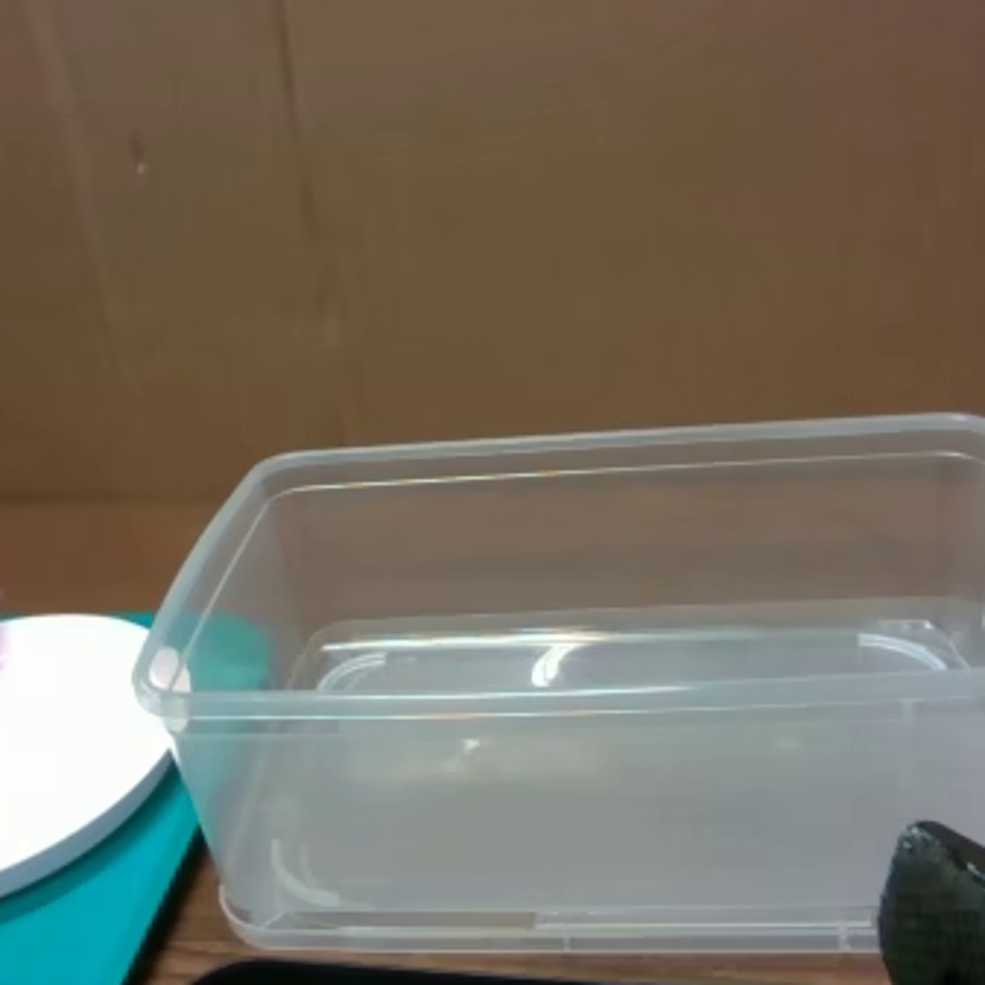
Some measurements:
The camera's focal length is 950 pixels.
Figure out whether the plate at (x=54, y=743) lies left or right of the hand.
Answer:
Left.
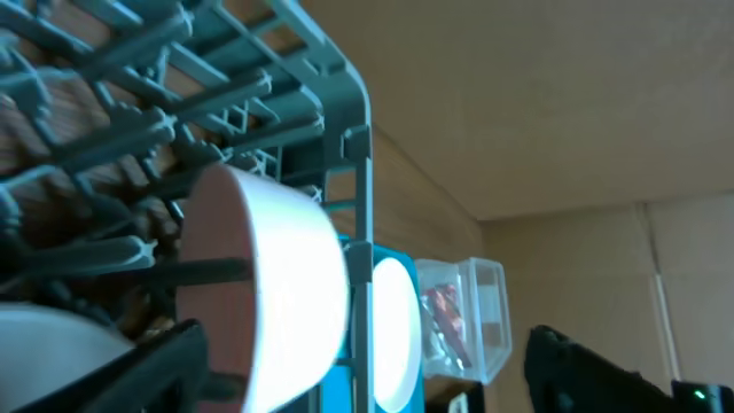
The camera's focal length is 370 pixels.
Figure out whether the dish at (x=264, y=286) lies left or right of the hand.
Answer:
Left.
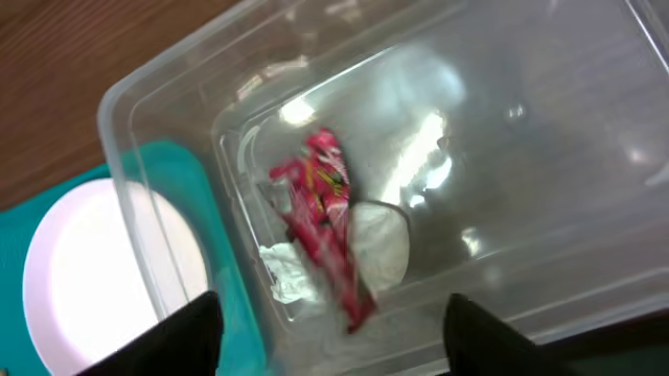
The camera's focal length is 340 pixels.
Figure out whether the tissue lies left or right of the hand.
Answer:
Left.
